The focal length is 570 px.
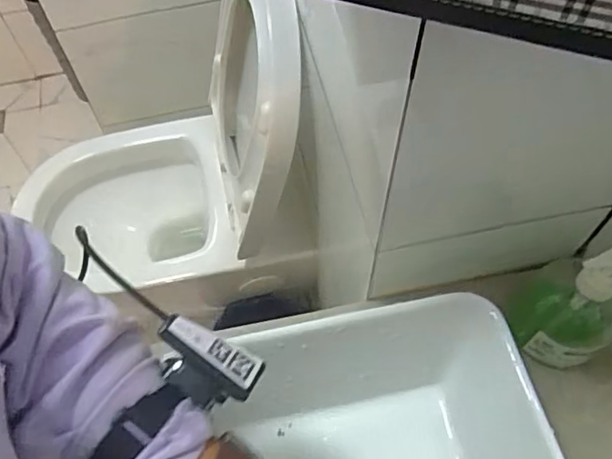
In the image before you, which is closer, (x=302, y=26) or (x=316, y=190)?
(x=302, y=26)

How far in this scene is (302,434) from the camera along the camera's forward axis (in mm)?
532

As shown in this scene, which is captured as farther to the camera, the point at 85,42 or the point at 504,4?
the point at 85,42

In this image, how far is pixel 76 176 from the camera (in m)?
1.197

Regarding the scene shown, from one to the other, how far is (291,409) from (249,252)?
1.632ft

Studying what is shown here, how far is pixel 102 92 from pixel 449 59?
95.9cm

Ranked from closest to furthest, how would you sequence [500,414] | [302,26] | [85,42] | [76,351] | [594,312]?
[76,351] → [500,414] → [594,312] → [302,26] → [85,42]

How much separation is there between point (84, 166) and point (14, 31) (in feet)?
2.204

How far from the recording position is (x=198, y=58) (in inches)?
50.01

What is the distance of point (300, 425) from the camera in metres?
0.535

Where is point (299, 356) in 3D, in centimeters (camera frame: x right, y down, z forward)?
(-0.7, 10.9, 49.5)

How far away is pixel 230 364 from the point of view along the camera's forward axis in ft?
1.182

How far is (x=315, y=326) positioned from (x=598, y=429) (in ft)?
0.943

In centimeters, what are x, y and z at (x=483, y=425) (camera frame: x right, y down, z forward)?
(14.6, 16.3, 49.4)

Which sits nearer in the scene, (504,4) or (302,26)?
(504,4)

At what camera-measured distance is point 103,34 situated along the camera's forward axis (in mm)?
1136

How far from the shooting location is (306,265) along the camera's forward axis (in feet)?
3.376

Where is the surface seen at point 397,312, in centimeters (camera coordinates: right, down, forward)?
(7.5, 7.0, 48.8)

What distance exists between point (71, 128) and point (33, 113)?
129 millimetres

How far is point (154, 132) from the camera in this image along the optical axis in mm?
1145

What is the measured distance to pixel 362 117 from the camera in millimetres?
802

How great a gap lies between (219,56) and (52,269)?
0.739 meters

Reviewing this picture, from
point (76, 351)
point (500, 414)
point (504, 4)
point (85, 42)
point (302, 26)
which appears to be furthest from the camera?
point (85, 42)
